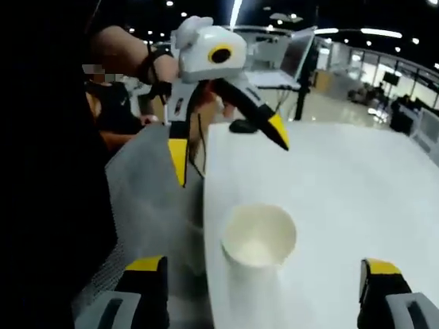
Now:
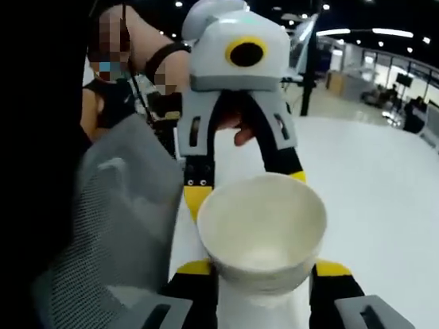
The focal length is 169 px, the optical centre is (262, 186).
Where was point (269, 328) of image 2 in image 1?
[299, 303]
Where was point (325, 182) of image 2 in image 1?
[326, 182]
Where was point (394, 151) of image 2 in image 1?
[382, 151]
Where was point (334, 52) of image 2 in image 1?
[321, 50]
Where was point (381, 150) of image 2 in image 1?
[370, 151]
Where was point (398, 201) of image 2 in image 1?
[387, 196]
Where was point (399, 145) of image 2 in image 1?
[387, 146]
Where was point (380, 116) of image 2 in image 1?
[366, 113]
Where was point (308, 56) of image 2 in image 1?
[303, 63]
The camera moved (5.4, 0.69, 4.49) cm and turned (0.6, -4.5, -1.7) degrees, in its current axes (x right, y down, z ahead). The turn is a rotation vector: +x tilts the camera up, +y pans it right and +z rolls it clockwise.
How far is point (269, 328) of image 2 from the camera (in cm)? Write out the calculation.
In image 1: (299, 303)
Lens distortion: too large to triangulate
Depth ≈ 14.2 cm
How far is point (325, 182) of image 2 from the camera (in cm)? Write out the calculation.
In image 1: (326, 182)
Lens distortion: small
Without the rotation = (326, 182) rotated by (-0.6, 4.5, 1.7) degrees = (342, 186)
Disparity in x = 342 - 325 = 17 px
Pixels from centre = 342 - 262 = 80 px
Depth = (focal length × move right - pixels from centre × move ahead) / disparity = (169 × 5.4 - 80 × 4.49) / 17 = (912.6 - 359.2) / 17 = 553.4 / 17 = 32.6 cm
